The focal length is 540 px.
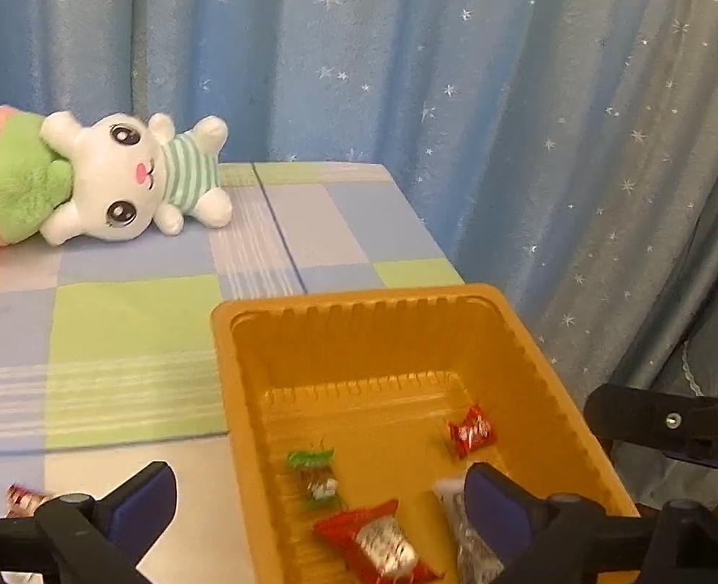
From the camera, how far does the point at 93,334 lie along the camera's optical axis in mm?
394

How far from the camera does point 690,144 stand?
956 millimetres

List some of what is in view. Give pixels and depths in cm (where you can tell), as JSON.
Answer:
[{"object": "wrapped candy", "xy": [25, 500]}, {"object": "orange tray", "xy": [256, 388]}, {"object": "plush rabbit", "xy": [82, 178], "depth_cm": 44.5}]

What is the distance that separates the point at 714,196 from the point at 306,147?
2.979 ft

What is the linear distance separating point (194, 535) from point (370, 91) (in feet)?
1.955

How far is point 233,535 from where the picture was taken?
11.40 inches

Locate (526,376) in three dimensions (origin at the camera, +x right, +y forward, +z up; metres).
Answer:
(0.115, 0.355, -0.056)

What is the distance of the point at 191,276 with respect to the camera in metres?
0.469

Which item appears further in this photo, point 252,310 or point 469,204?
point 469,204

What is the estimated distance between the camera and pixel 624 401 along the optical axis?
7.14 inches

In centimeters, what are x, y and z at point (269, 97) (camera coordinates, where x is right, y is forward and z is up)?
(-11.9, 70.4, 26.8)

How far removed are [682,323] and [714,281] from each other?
0.137 m

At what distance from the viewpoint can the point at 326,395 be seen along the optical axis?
382 mm

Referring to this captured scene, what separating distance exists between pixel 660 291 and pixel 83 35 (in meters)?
1.230

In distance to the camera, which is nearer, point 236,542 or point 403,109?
point 236,542

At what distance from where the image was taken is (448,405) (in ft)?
1.296

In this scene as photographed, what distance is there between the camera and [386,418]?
37.7 cm

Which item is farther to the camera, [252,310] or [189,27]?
[189,27]
